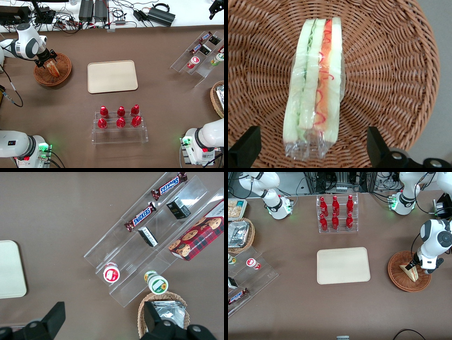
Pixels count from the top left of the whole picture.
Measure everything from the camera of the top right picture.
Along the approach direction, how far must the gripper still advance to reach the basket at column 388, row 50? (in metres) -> 0.102 metres
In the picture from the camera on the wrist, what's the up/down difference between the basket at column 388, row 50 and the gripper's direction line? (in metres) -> 0.065 metres up
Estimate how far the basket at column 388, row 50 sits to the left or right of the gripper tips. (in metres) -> 0.096 metres right
